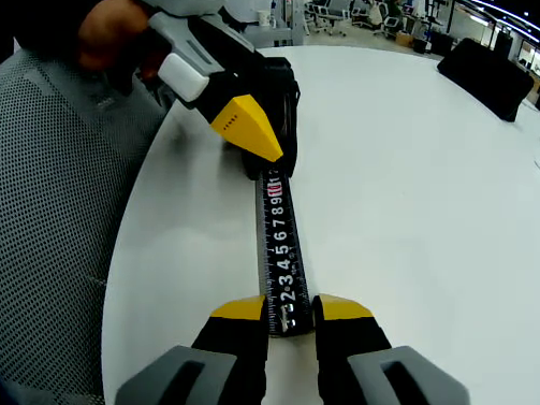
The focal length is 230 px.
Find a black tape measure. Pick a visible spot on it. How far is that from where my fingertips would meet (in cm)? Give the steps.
Where the fingertips would meet: pixel (291, 293), depth ≈ 12.5 cm
Black tape measure: pixel (281, 269), depth ≈ 12.4 cm
Forward = object depth - fingertip depth = 12.4 - 12.5 = -0.1 cm
Right of the fingertips ≈ -0.6 cm
Down from the fingertips ≈ -1.7 cm
Straight-line distance = √(forward² + right² + down²) = √((-0.1)² + (-0.6)² + (-1.7)²) = 1.8 cm
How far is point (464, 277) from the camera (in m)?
0.12
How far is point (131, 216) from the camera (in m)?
0.17
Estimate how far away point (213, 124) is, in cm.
14.1
